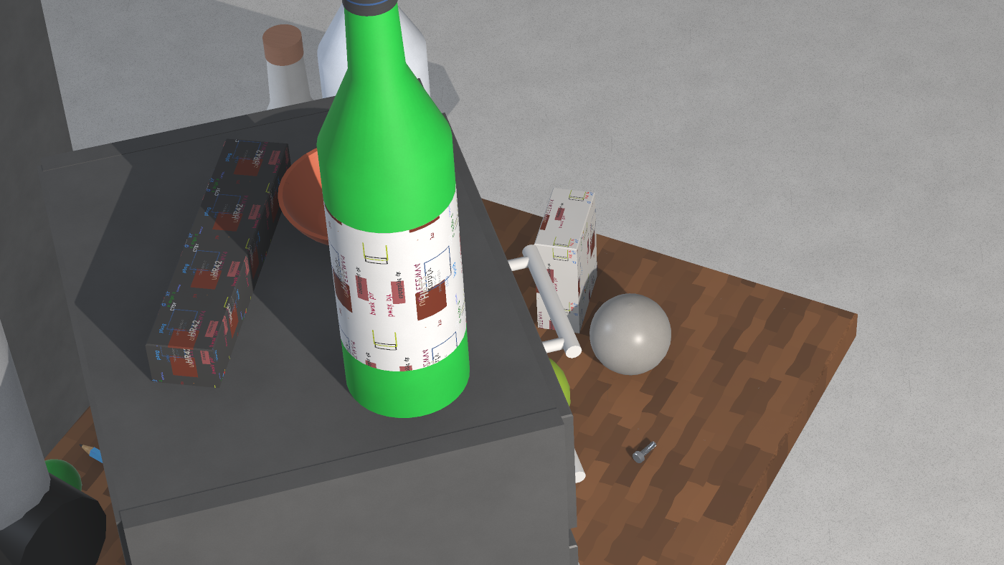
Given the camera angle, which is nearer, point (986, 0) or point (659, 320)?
point (659, 320)

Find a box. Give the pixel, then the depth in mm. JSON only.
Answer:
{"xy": [569, 253], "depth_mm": 2004}

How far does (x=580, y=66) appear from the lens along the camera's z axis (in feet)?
11.518

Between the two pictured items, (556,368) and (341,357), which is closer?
(341,357)

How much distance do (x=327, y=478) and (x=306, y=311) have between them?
0.144 m

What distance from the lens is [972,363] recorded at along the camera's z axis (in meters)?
3.050

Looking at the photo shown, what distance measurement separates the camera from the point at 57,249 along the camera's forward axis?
1603mm

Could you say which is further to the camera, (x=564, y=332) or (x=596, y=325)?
(x=596, y=325)

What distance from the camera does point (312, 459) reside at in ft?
4.787

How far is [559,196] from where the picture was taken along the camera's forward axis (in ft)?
6.717

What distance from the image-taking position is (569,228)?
2.018 meters

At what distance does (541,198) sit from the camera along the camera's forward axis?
3308 mm

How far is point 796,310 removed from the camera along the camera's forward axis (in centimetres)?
207.4

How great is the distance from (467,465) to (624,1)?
221.9 centimetres

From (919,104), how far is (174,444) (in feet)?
6.956

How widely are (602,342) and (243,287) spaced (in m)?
0.516

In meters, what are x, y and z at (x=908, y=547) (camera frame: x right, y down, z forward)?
(0.469, 0.305, 2.840)

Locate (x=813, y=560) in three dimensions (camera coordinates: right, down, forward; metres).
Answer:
(0.358, 0.319, 2.832)
